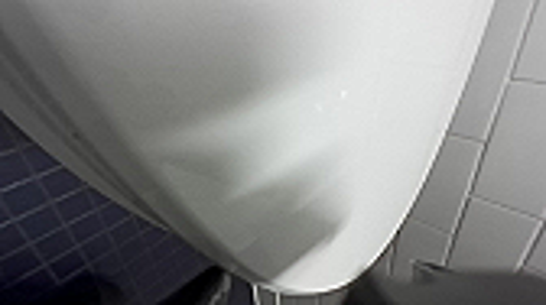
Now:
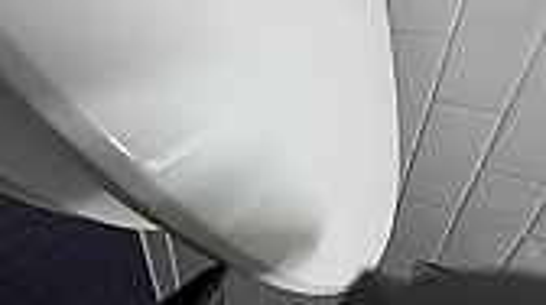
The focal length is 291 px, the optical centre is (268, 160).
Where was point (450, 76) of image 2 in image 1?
out of view
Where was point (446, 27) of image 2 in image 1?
out of view
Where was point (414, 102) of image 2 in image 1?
out of view
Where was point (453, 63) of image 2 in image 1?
out of view
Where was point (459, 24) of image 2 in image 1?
out of view
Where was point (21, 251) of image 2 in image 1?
[145, 242]
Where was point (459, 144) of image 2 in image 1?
out of view
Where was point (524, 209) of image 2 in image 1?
out of view
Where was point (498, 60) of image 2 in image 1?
out of view
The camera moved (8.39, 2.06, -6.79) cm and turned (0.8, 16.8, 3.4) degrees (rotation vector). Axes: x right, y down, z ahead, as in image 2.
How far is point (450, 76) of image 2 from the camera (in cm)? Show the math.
Match in image 1: out of view, so can't triangulate
Depth by eye ≈ 36.0 cm
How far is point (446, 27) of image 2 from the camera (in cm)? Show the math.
Match in image 1: out of view, so can't triangulate
Depth by eye ≈ 34.0 cm
